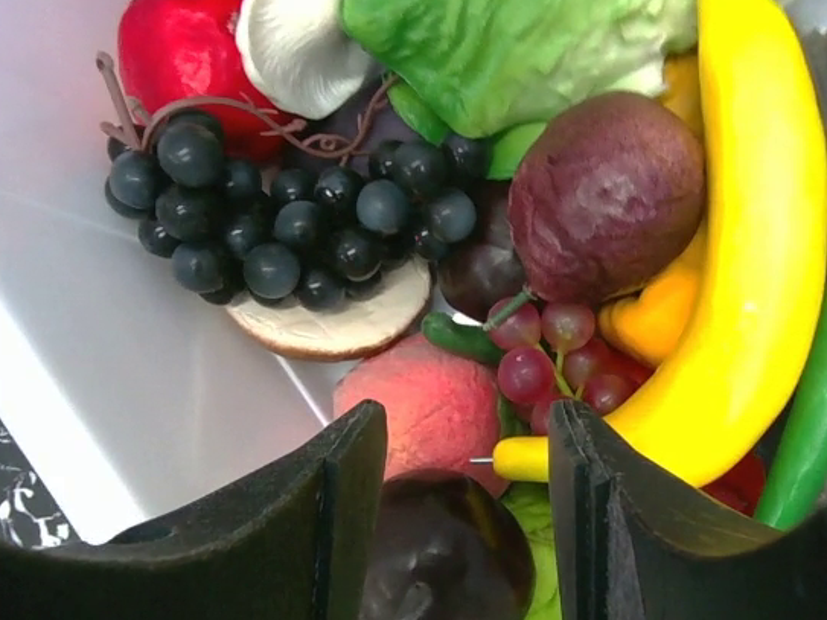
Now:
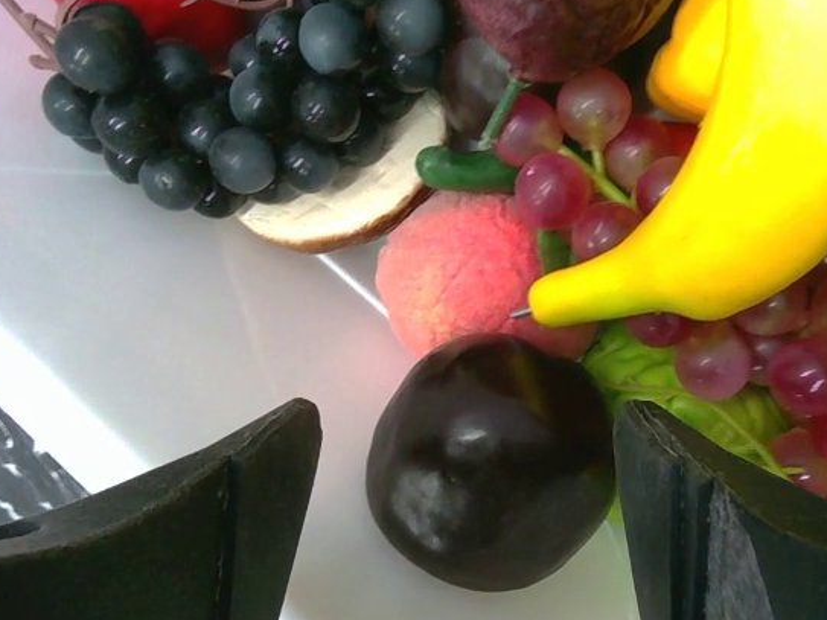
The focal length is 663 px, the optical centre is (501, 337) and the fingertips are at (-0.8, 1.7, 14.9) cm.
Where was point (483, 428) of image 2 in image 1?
[447, 547]
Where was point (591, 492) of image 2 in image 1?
[512, 613]
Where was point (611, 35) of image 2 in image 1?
[609, 292]
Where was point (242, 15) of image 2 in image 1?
[290, 150]
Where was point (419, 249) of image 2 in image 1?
[400, 385]
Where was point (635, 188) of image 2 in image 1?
[582, 389]
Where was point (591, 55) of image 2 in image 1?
[593, 299]
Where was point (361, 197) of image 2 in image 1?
[350, 326]
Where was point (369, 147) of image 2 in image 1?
[369, 288]
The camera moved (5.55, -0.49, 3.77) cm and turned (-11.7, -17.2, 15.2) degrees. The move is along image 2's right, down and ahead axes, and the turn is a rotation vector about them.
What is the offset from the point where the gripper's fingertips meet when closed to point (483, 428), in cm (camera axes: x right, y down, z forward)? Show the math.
Match in image 1: (447, 547)
Lens distortion: small
Without the rotation = (447, 547) rotated by (11.7, 17.2, -15.2) degrees = (684, 390)
Parallax in x = 684 − 483 = 201 px
Pixels from centre = 684 − 501 = 183 px
Depth = (focal length × move right − pixels from centre × move ahead) / parallax = (663 × 5.55 − 183 × 3.77) / 201 = (3679.65 − 689.91) / 201 = 2989.74 / 201 = 14.9 cm
Right of the camera = (x − centre x) × depth / focal length = (483 − 501) × 14.9 / 663 = -0.4 cm
Down from the camera = (y − centre y) × depth / focal length = (428 − 337) × 14.9 / 663 = 2.0 cm
Offset = (right, down, depth) − fingertips = (-0.4, 2.0, 14.9) − (-0.8, 1.7, 14.9) = (0.4, 0.3, 0.0) cm
Would the fingertips close on that exact spot? yes
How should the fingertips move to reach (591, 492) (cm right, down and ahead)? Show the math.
Match in image 1: (512, 613)
Lens distortion: small
Without the rotation = (512, 613) rotated by (11.7, 17.2, -15.2) degrees = (766, 439)
Parallax in x = 766 − 591 = 175 px
Pixels from centre = 766 − 501 = 265 px
Depth = (focal length × move right − pixels from centre × move ahead) / parallax = (663 × 5.55 − 265 × 3.77) / 175 = (3679.65 − 999.05) / 175 = 2680.6 / 175 = 15.3 cm
Right of the camera = (x − centre x) × depth / focal length = (591 − 501) × 15.3 / 663 = 2.1 cm
Down from the camera = (y − centre y) × depth / focal length = (492 − 337) × 15.3 / 663 = 3.6 cm
Offset = (right, down, depth) − fingertips = (2.1, 3.6, 15.3) − (-0.8, 1.7, 14.9) = (2.9, 1.9, 0.4) cm
Would the fingertips close on that exact spot? maybe
